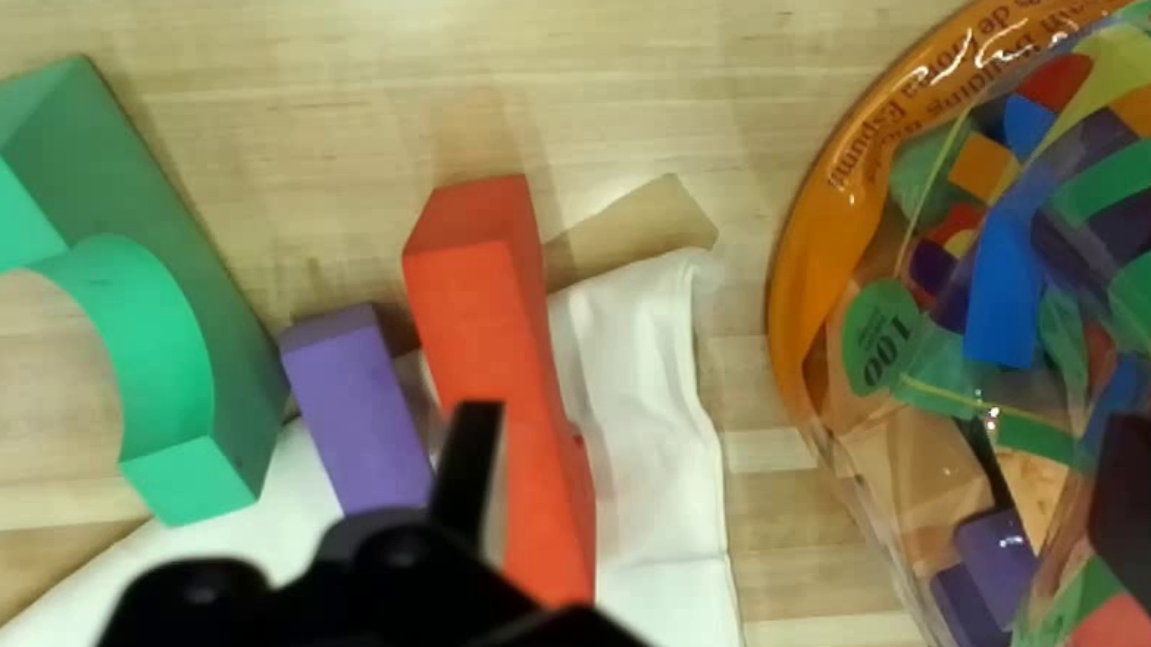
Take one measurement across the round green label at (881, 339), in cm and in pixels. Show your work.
Physical size ≈ 3.8 cm
Edges: (881, 281), (881, 388)
Size in the image = 388 - 281 = 107 px
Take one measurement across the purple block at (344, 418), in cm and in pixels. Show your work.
Physical size ≈ 3.7 cm
Edges: (310, 431), (404, 397)
Size in the image = √((404 - 310)² + (431 - 397)²) = 100 px
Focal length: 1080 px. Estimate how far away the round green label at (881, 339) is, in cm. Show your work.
Distance from the camera = focal length · physical size / size in the image = 1080 · 3.8 / 107 = 38.4 cm
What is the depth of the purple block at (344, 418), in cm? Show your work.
Distance from the camera = focal length · physical size / size in the image = 1080 · 3.7 / 100 = 40.0 cm
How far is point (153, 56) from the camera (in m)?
0.372
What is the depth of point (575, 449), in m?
0.415
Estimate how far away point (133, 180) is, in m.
0.372
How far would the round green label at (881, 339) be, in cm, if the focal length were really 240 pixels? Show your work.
Distance from the camera = focal length · physical size / size in the image = 240 · 3.8 / 107 = 8.5 cm
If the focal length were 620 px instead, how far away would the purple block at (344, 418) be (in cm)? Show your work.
Distance from the camera = focal length · physical size / size in the image = 620 · 3.7 / 100 = 22.9 cm
